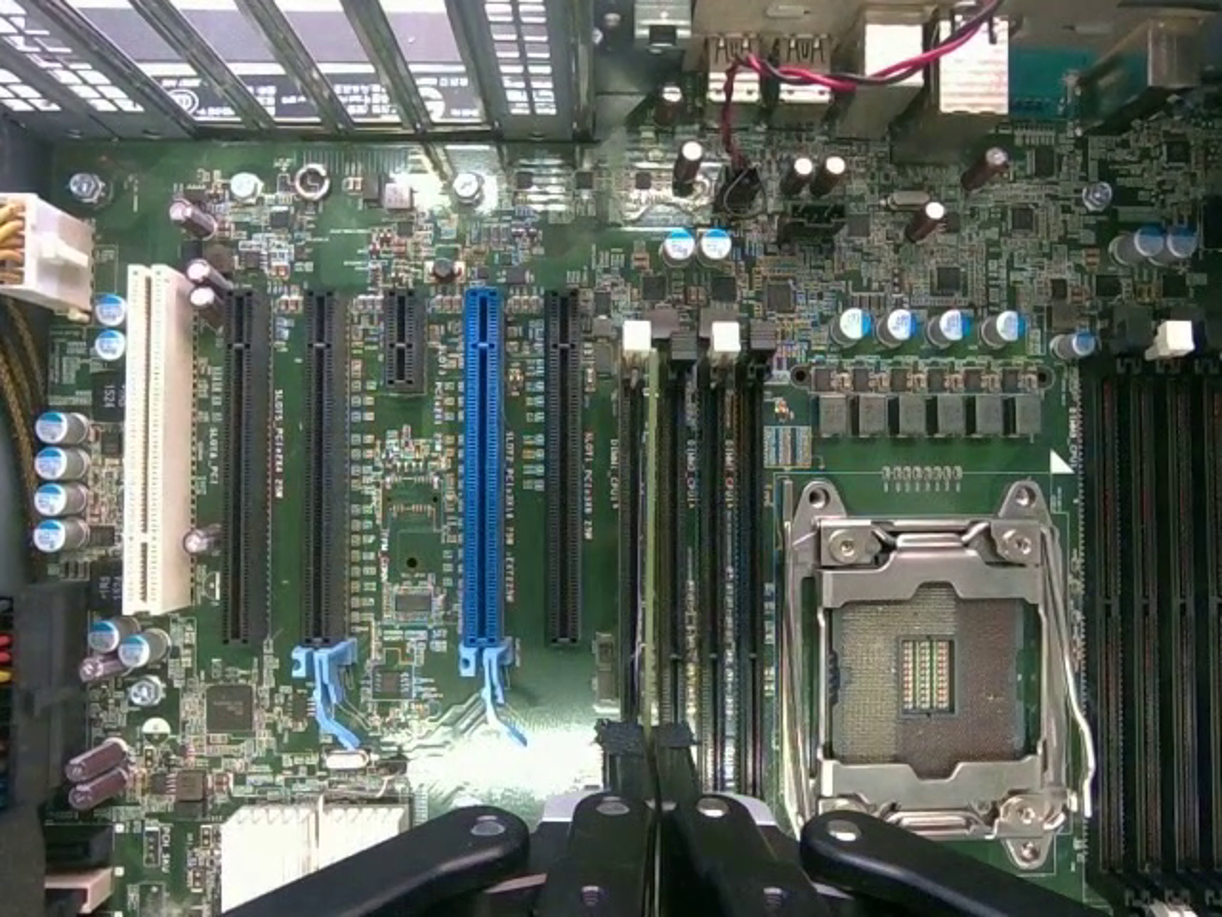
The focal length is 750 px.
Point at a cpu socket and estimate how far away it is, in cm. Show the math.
Position in the image: (936, 721)
Edges: (781, 673), (1077, 675)
Size in the image = √((1077 - 781)² + (675 - 673)²) = 296 px
True size ≈ 8.0 cm
Depth = focal length × true size / size in the image = 750 × 8.0 / 296 = 20.3 cm
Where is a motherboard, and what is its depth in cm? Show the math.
Position in the image: (531, 447)
Edges: (78, 525), (1082, 510)
Size in the image = √((1082 - 78)² + (525 - 510)²) = 1004 px
True size ≈ 26.8 cm
Depth = focal length × true size / size in the image = 750 × 26.8 / 1004 = 20.0 cm
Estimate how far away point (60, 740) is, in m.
0.182
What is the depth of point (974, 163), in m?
0.201
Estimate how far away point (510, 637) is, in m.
0.198
